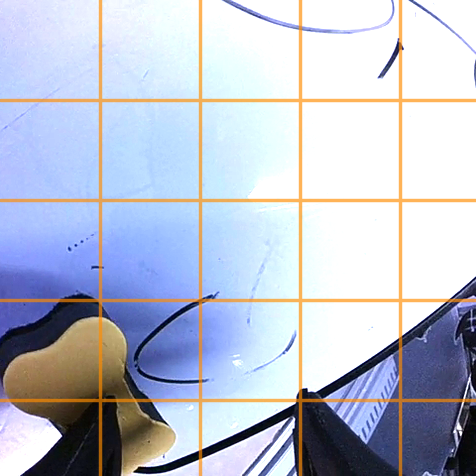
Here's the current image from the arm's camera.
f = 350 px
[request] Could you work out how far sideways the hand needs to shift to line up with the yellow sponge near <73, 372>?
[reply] Best guess: 3.6 centimeters to the left.
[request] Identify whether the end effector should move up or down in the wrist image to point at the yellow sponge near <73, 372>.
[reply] Move up in the image.
